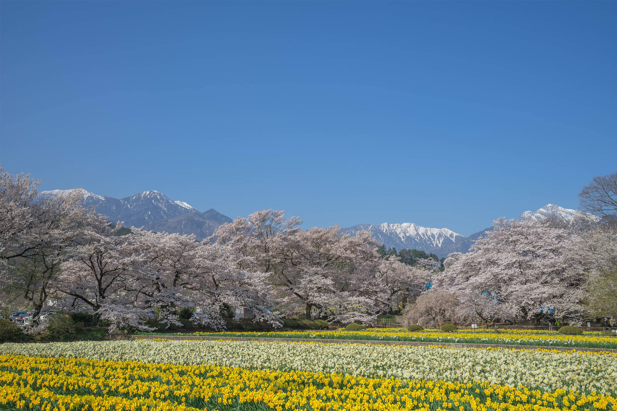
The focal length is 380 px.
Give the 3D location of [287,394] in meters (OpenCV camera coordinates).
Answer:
(-0.31, 2.83, 5.66)

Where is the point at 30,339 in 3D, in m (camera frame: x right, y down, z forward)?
(-13.33, 6.43, 18.08)

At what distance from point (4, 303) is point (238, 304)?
12.8m

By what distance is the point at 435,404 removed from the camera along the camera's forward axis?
5.08 meters

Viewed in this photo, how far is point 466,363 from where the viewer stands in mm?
8023

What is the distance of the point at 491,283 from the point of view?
28766mm

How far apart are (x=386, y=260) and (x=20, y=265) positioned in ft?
156

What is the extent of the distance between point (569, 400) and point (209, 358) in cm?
776

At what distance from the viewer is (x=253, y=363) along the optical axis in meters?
9.05

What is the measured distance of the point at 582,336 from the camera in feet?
58.0

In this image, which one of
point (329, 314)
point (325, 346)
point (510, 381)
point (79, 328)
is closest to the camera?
point (510, 381)

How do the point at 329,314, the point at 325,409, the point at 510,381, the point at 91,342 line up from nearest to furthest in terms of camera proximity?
the point at 325,409
the point at 510,381
the point at 91,342
the point at 329,314

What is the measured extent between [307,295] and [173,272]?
40.0 ft

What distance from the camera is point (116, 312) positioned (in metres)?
19.4

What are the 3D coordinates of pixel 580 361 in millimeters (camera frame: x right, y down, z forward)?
(6196, 3563, 8602)

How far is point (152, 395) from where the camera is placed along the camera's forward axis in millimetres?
5734

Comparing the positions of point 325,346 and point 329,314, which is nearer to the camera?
point 325,346

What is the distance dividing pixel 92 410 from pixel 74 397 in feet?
1.45

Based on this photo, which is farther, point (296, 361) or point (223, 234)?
point (223, 234)

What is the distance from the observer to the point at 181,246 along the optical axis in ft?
81.8

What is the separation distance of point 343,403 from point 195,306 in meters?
22.1

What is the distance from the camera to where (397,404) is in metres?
5.02

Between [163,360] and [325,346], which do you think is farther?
[325,346]
